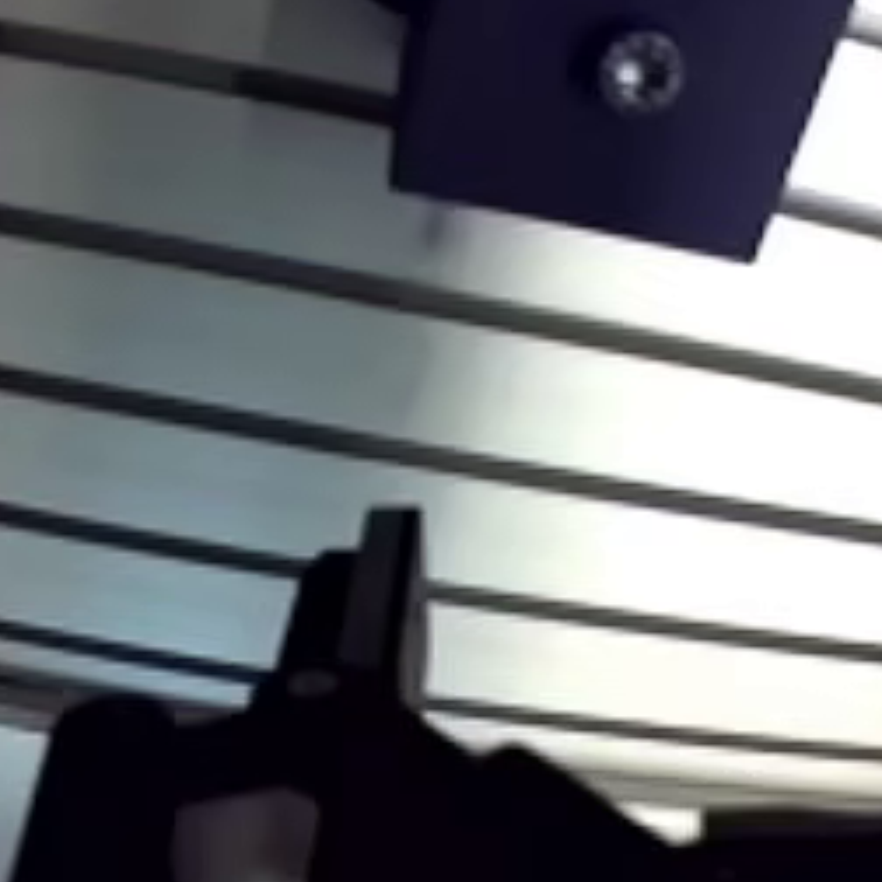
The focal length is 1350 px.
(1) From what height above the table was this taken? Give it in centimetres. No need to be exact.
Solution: 30 centimeters
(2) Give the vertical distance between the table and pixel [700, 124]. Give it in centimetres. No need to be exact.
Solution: 7 centimeters
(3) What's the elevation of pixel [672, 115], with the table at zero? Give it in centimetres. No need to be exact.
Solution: 7 centimeters
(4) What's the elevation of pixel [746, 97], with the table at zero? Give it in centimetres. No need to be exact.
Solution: 7 centimeters
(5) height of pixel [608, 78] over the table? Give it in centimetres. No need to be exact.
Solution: 8 centimeters
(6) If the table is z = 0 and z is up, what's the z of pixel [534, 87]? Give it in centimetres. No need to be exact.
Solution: 7 centimeters
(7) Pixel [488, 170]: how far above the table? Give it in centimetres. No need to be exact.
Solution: 7 centimeters
